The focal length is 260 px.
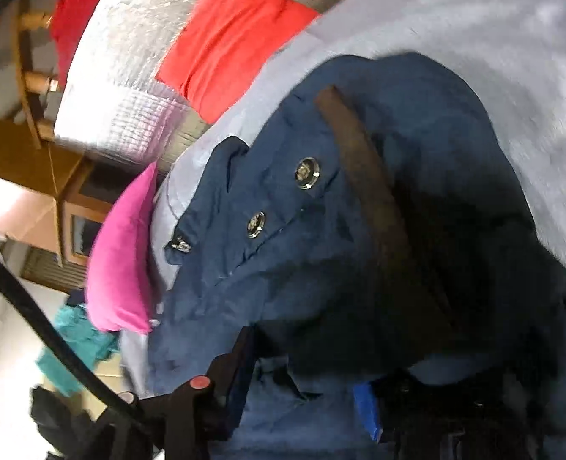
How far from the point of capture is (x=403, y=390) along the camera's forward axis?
6.6cm

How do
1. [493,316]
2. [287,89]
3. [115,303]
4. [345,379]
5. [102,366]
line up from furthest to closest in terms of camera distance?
[102,366], [115,303], [287,89], [345,379], [493,316]

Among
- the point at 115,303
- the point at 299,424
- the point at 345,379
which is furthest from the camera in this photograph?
the point at 115,303

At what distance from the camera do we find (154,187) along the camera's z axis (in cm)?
59.0

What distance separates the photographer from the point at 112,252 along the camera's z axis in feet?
1.632

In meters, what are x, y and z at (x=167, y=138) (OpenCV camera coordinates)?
(-0.427, -0.353, 0.858)

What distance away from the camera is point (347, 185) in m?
0.099

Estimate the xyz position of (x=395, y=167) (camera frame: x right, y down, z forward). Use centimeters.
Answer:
(4.2, -2.5, 9.1)

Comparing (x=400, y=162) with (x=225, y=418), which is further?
(x=400, y=162)

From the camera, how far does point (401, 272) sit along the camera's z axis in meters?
0.074

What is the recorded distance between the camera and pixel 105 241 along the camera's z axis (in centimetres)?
52.1

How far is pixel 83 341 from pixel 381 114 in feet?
3.534

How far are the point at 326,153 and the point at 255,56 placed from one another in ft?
1.733

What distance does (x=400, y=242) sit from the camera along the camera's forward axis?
0.077 meters

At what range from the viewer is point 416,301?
6.9 centimetres

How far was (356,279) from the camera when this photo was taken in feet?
0.288

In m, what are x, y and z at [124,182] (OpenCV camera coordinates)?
(-0.645, -0.216, 0.904)

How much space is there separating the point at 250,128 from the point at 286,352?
1.139 feet

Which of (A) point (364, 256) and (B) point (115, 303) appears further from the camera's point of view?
(B) point (115, 303)

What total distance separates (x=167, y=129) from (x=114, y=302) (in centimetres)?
63.6

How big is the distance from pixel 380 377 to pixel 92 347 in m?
0.984

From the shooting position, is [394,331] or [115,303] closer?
[394,331]

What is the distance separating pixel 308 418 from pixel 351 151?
5.02 inches
